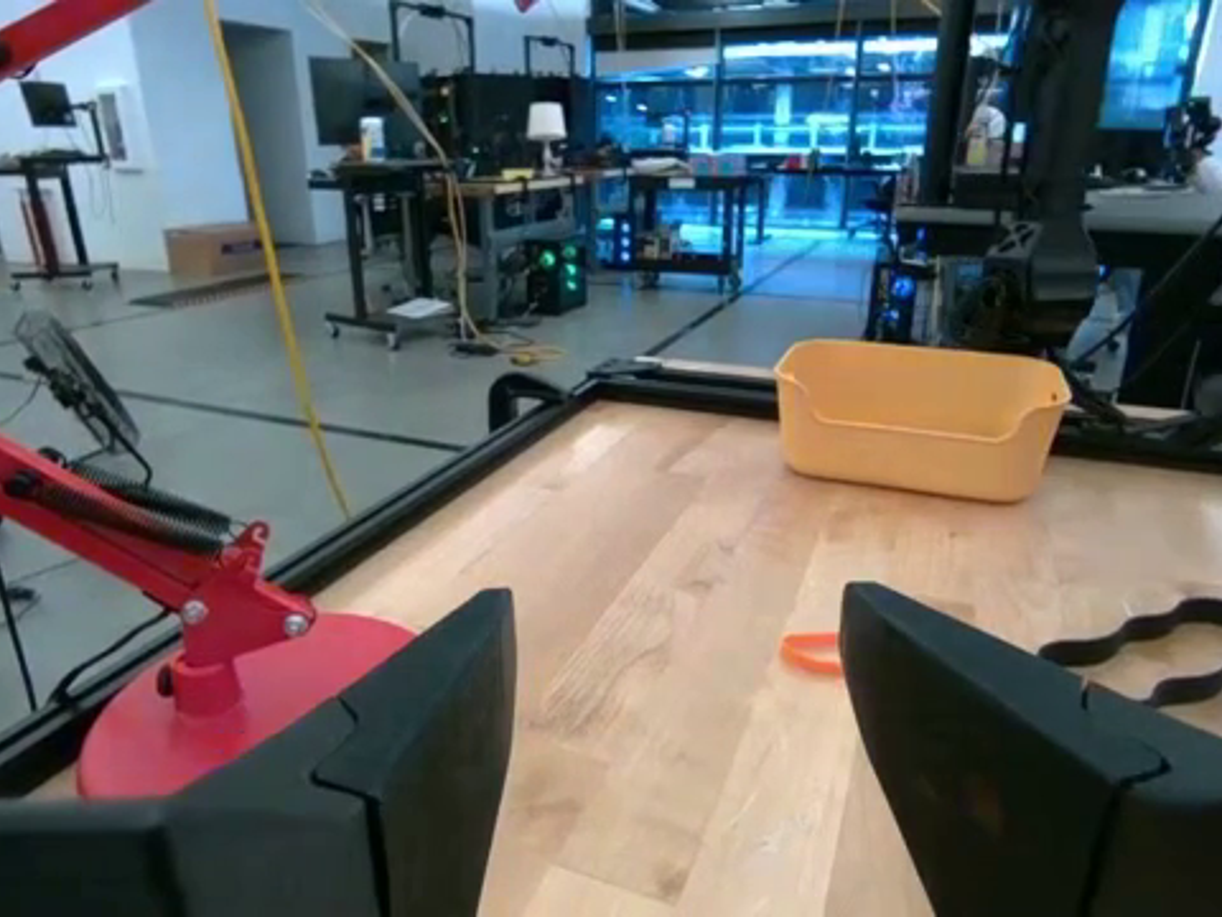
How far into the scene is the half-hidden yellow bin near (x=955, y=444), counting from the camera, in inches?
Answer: roughly 22.4 inches
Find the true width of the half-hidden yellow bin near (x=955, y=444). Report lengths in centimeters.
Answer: roughly 18.3 centimeters
